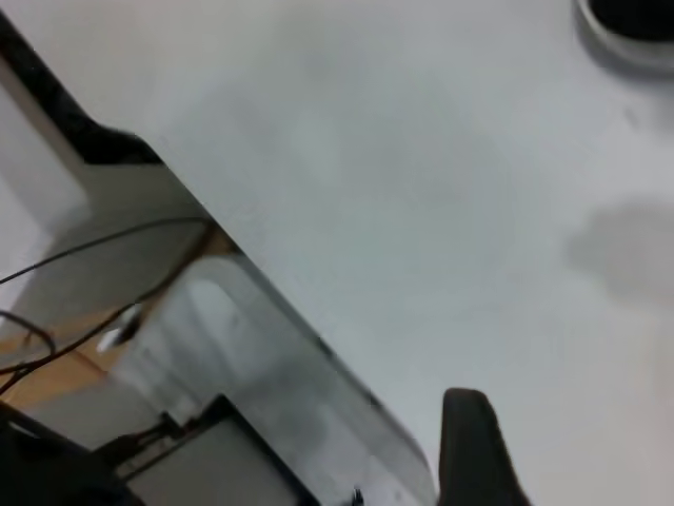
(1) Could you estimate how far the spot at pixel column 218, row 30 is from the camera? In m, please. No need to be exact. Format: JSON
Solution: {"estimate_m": 0.46}
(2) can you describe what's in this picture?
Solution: a blurry close view of a pale, smudged surface with a dark gripper finger at the bottom, a round dark thing in the top right corner, and black cables and a clear plastic-looking container past the edge on the left.
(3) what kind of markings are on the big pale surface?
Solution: faint greyish smudges
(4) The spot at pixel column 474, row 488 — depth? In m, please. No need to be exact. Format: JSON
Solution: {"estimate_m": 0.09}
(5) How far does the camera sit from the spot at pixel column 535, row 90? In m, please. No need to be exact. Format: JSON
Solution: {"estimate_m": 0.38}
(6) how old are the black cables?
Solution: can't tell how old they are from a photo.
